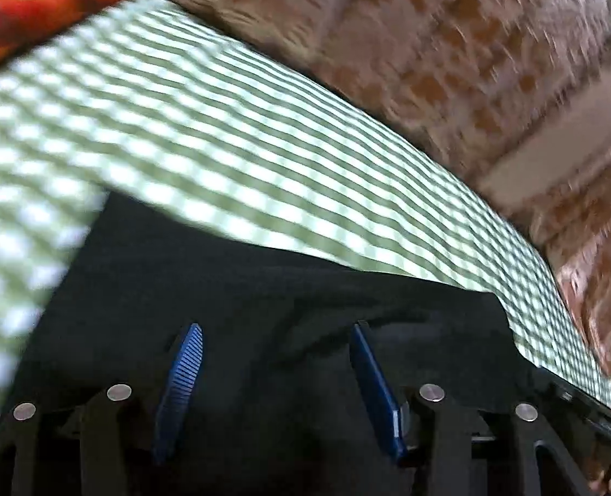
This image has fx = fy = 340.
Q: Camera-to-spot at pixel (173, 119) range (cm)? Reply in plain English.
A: 22.8 centimeters from the camera.
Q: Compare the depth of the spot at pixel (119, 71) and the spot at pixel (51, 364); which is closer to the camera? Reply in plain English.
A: The spot at pixel (51, 364), I think.
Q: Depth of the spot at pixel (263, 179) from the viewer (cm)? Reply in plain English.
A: I'd say 23.7 centimeters.
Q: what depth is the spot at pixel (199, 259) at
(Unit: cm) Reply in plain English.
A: Approximately 16.4 centimeters.
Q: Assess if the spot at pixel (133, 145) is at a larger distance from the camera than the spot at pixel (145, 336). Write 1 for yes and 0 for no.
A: 1
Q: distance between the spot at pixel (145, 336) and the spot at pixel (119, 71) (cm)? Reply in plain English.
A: Roughly 23.8 centimeters.
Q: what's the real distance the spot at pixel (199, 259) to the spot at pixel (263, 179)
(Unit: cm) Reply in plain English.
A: 9.4 centimeters
